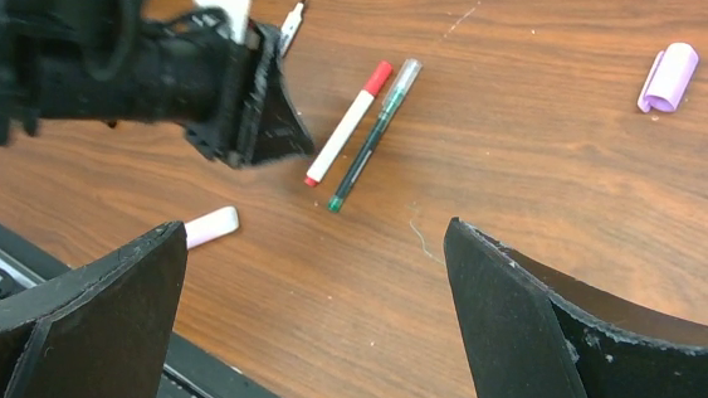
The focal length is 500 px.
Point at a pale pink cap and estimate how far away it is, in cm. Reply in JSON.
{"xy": [668, 77], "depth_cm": 30.9}
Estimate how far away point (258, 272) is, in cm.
43.2
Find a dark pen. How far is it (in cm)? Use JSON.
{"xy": [374, 134], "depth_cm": 40.8}
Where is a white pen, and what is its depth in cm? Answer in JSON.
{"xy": [348, 120], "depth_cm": 42.2}
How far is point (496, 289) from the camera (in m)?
0.107
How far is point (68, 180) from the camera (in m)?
0.579
